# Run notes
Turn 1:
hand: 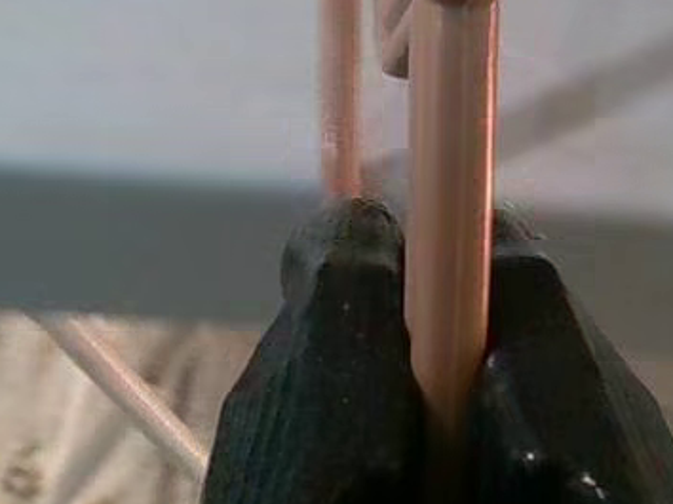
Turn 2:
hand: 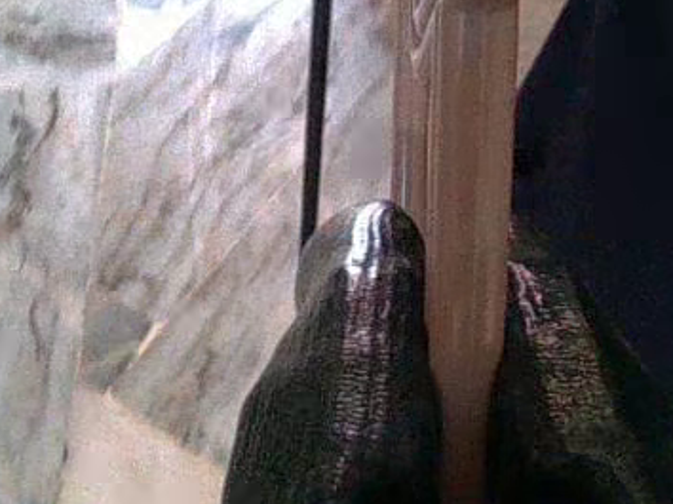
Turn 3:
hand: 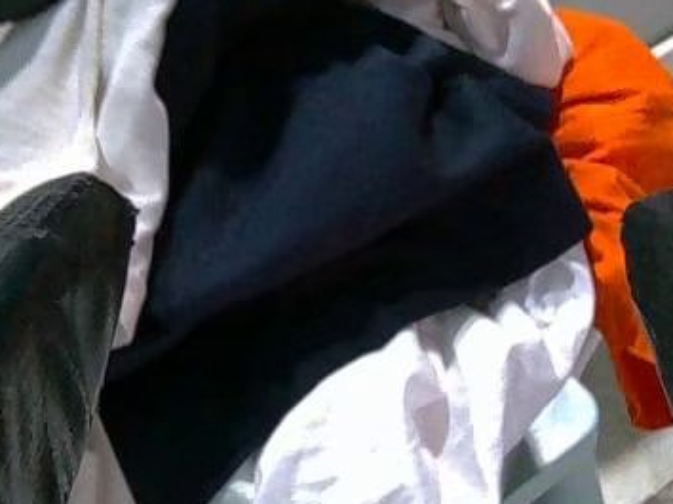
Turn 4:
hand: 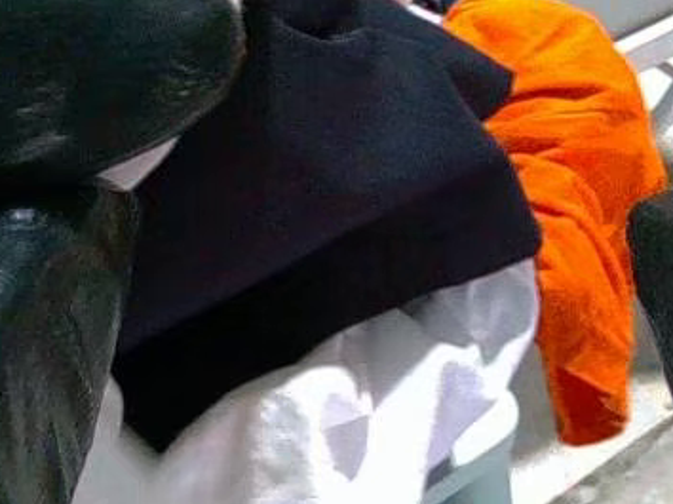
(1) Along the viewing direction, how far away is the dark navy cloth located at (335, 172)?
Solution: 20.2 centimetres
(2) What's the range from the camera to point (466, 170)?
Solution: 21.1 centimetres
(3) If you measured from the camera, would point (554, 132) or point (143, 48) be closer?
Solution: point (143, 48)
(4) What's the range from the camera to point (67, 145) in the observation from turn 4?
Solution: 7.9 centimetres
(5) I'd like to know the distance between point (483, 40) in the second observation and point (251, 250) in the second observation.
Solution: 89.8 centimetres
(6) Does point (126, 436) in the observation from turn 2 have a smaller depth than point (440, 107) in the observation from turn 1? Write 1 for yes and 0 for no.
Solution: 0
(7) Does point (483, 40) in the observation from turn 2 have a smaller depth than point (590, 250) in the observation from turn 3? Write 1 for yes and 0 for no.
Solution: 1
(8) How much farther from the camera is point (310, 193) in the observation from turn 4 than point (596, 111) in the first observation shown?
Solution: 5.1 centimetres
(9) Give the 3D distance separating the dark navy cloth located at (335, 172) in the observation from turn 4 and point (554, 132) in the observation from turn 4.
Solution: 12.5 centimetres
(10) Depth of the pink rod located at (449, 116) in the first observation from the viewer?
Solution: 6.6 centimetres
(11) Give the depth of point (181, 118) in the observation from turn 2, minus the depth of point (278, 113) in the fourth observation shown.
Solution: 86.6 centimetres
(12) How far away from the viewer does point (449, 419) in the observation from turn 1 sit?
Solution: 6.6 centimetres
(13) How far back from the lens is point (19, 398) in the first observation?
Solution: 92.6 centimetres
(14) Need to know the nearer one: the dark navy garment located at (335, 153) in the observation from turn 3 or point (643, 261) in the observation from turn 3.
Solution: point (643, 261) in the observation from turn 3
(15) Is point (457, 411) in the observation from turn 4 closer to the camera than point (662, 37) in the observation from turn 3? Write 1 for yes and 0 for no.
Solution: 1
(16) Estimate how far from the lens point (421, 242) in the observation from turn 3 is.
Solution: 25.6 centimetres
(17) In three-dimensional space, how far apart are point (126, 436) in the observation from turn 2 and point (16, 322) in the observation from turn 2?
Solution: 19.6 centimetres
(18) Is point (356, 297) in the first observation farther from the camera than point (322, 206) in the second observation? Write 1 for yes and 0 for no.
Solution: 0
